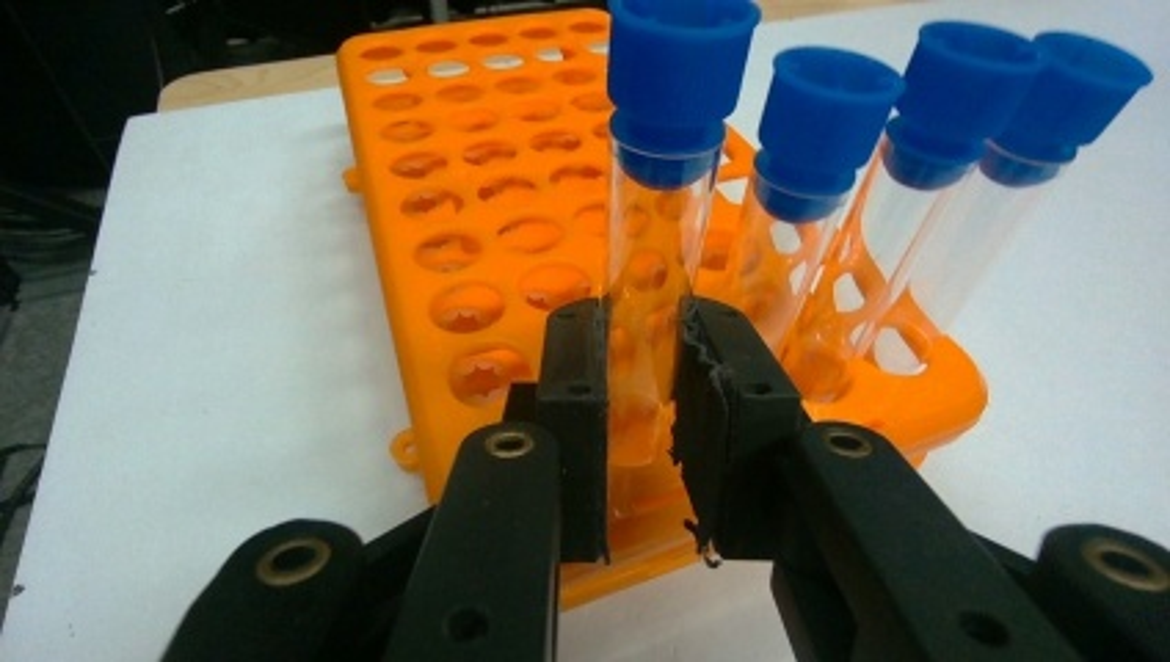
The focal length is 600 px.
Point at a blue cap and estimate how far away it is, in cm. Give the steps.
Position in the image: (834, 89)
Edges: (806, 219), (842, 52)
Size in pixels = sqrt((842 - 806)^2 + (219 - 52)^2) = 171 px
Physical size ≈ 2.1 cm
Depth = focal length * physical size / size in pixels = 600 * 2.1 / 171 = 7.4 cm
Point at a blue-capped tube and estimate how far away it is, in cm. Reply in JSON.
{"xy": [1091, 78], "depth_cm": 8.5}
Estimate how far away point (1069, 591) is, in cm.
5.5
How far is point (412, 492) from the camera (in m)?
0.17
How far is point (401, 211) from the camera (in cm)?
17.3
